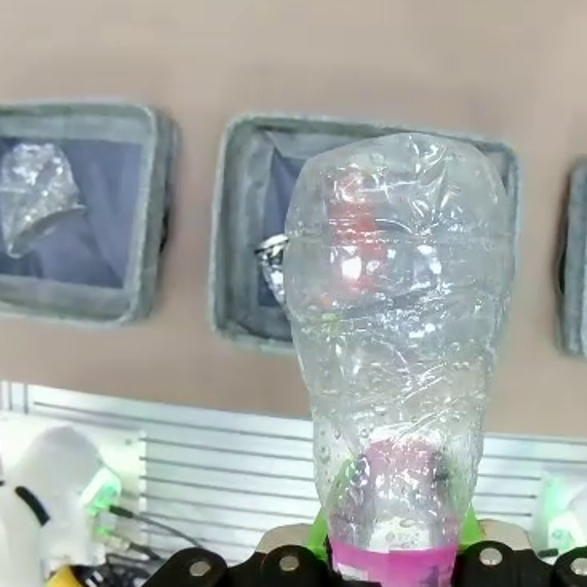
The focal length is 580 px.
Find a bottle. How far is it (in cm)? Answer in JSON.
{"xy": [399, 365], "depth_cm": 10.2}
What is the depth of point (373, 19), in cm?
55.6
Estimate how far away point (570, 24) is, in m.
0.561
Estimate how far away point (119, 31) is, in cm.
54.8
